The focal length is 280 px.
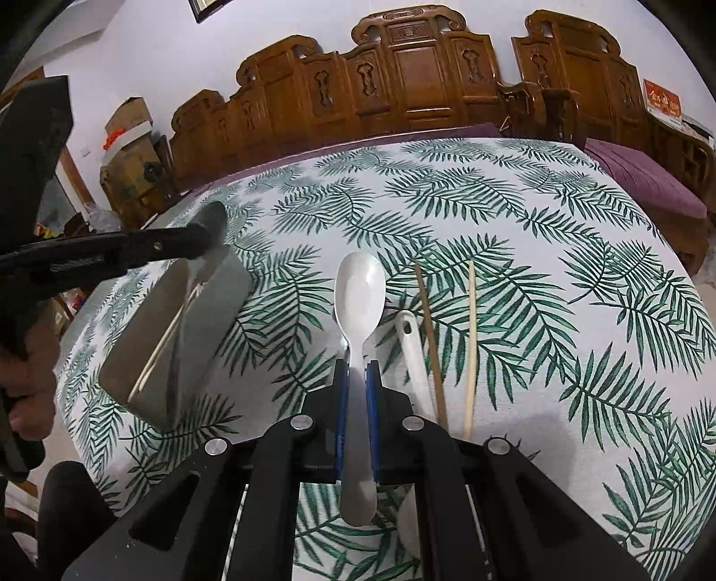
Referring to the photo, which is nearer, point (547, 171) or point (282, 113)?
point (547, 171)

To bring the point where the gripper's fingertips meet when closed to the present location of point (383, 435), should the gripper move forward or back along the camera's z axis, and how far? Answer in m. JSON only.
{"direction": "back", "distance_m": 0.051}

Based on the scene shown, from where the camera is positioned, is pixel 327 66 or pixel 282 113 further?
pixel 282 113

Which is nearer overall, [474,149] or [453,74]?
[474,149]

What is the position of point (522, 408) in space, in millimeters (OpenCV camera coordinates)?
(105, 67, 142)

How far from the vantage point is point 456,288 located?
0.740 ft

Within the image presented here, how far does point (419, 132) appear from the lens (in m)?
1.01

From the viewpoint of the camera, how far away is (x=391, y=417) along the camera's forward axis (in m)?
0.09

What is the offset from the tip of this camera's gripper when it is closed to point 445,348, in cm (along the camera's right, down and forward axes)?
(6.3, -0.3, 6.0)

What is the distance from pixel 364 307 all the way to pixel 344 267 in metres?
0.03

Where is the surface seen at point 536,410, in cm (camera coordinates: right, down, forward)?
(11.4, 6.9, 13.7)

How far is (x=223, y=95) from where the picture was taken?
1.18 m

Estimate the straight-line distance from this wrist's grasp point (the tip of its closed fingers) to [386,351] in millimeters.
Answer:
76

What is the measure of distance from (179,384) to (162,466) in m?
0.08

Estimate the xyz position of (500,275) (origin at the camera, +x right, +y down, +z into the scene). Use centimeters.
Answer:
(12.8, -2.4, 22.1)

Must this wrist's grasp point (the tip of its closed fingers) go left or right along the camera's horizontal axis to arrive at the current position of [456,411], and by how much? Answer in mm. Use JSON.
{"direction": "right", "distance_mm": 62}

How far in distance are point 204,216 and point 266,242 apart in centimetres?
22.9

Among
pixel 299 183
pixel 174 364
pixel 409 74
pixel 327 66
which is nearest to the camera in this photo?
pixel 174 364

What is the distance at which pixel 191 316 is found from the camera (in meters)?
0.22

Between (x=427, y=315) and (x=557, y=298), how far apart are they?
11.6 centimetres

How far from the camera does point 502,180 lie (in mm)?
338

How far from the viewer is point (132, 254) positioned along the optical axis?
3.80 inches

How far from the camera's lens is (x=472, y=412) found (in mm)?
152

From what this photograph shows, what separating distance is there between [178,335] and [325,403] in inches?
7.20

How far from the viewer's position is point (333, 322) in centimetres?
23.5

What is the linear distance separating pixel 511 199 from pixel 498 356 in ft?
0.77

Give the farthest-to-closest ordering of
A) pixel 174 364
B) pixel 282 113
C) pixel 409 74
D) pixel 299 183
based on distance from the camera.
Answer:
1. pixel 282 113
2. pixel 409 74
3. pixel 299 183
4. pixel 174 364
